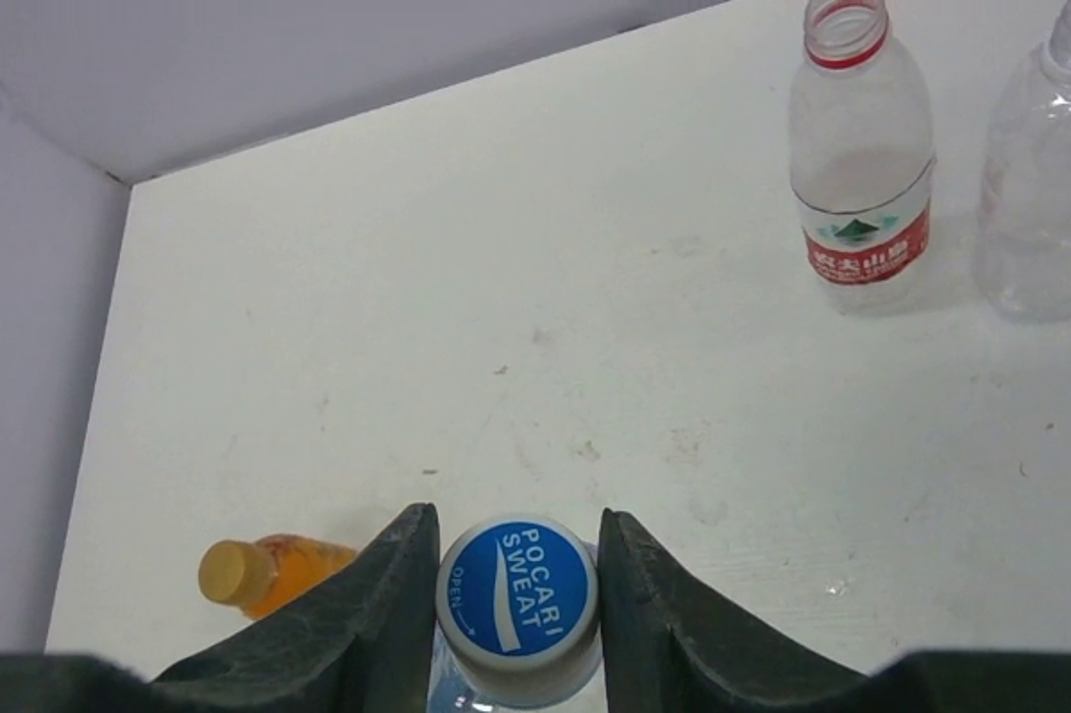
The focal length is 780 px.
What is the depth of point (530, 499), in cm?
54.2
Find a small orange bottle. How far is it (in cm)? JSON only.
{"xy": [261, 572], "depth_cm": 48.8}
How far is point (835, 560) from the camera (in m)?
0.451
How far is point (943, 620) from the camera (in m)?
0.420
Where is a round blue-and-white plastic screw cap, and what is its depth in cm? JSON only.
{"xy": [519, 597], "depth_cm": 13.7}
